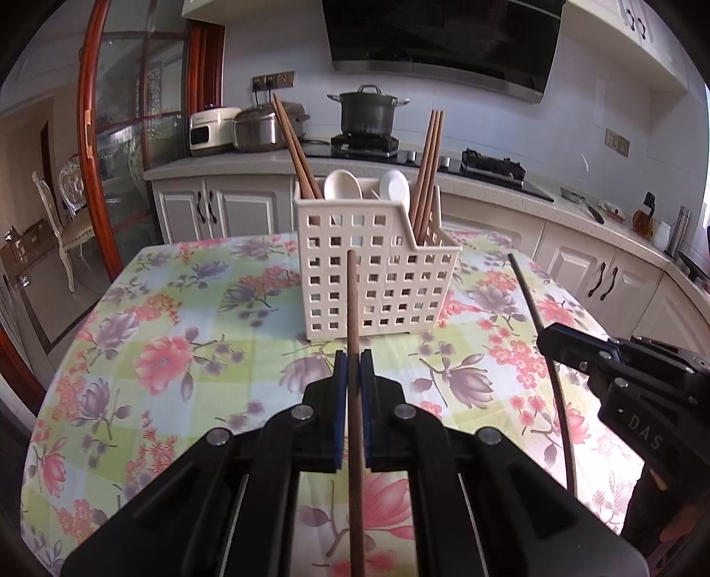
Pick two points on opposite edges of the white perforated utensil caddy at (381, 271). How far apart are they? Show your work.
Actual size ~ 16.3 cm
Edge pixels: (373, 178), (387, 333)
Size in the image = sqrt((387 - 373)**2 + (333 - 178)**2) = 156 px
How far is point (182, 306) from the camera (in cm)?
31.2
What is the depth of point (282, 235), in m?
0.496
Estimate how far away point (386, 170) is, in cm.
65.5
